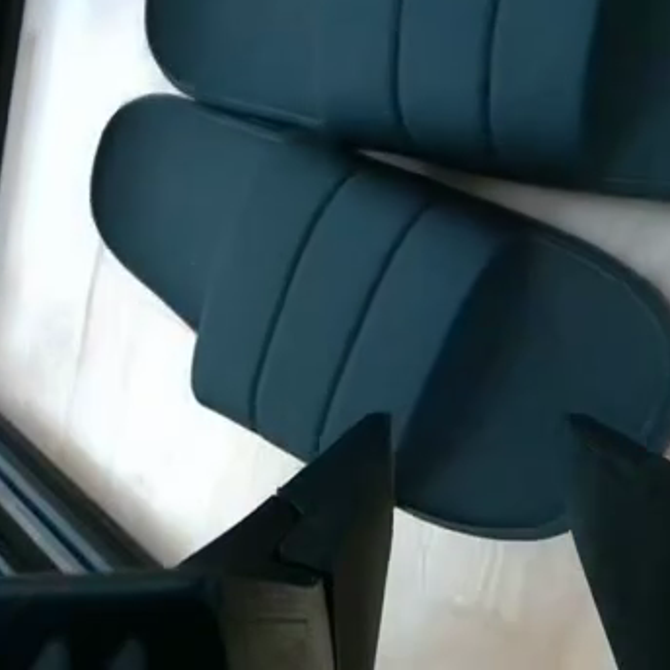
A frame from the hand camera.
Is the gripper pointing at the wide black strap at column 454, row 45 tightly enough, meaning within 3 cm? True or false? False
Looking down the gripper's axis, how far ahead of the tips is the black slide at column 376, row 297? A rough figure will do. ~2 in
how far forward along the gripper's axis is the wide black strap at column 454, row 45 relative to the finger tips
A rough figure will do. ~2 in
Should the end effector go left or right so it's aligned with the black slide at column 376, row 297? Left
